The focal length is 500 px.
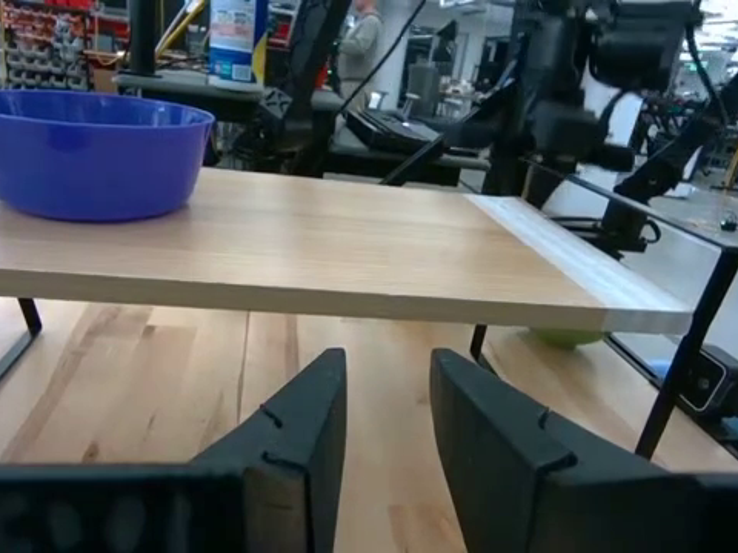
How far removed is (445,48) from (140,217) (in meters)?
2.77

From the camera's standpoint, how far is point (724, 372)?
1.444ft

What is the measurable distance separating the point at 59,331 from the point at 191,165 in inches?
8.99

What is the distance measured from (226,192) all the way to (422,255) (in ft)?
0.43

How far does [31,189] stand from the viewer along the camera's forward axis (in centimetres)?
21.5

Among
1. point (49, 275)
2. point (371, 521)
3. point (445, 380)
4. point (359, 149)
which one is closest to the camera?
point (445, 380)

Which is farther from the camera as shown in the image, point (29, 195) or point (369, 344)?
point (369, 344)

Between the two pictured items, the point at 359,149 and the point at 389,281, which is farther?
the point at 359,149

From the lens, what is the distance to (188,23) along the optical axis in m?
0.97

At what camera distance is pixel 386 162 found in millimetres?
915

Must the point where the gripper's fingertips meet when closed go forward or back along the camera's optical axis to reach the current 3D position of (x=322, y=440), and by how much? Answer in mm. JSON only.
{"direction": "back", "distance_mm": 42}

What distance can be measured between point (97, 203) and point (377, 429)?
23.3 cm

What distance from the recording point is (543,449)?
2.51 inches

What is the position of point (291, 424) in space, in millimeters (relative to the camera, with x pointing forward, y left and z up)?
(69, 11, -21)

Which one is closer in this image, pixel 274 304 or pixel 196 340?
pixel 274 304

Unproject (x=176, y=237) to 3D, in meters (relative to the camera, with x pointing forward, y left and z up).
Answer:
(0.233, 0.092, 0.019)

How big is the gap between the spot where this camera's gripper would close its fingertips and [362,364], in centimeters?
31.6

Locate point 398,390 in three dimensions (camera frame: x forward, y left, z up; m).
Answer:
(0.397, -0.023, -0.091)

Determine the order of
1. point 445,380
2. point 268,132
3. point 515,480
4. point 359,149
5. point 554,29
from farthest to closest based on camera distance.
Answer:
point 359,149
point 268,132
point 554,29
point 445,380
point 515,480

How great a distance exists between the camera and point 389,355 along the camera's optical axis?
17.32 inches

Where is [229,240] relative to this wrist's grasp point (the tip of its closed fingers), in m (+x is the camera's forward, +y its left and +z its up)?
(0.132, 0.073, 0.038)

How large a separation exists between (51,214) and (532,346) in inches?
16.98

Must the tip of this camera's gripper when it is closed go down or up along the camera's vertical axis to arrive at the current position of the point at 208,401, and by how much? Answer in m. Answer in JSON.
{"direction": "down", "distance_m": 0.069}

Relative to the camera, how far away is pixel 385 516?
287 mm

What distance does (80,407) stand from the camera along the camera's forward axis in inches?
12.57

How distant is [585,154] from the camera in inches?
20.10

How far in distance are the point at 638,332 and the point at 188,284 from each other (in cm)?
20.7
